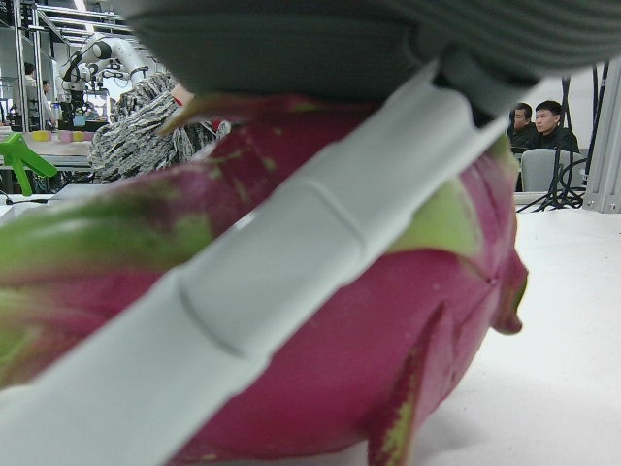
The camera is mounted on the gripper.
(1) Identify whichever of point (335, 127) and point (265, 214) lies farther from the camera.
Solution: Point (335, 127)
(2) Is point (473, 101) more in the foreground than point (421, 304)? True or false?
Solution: True
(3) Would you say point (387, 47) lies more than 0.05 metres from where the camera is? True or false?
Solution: True
